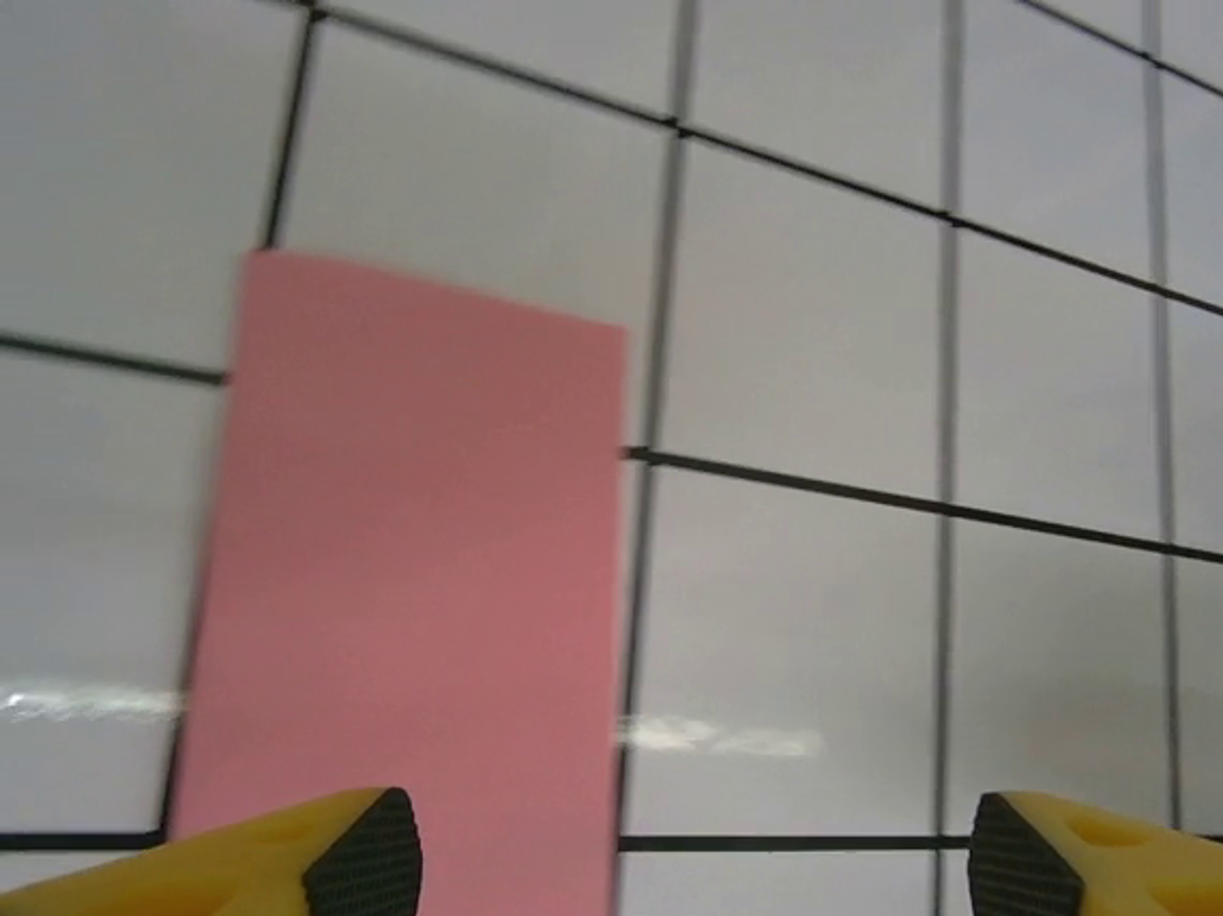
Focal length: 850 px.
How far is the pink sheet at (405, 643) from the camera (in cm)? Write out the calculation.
True size ≈ 9.3 cm
Opposite edges: (203, 634), (612, 654)
Apparent size = √((612 − 203)² + (654 − 634)²) = 409 px
Distance from the camera = focal length × true size ÷ apparent size = 850 × 9.3 ÷ 409 = 19.3 cm
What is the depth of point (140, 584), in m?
0.18
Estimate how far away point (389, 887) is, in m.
0.09
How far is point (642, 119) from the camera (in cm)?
24.7
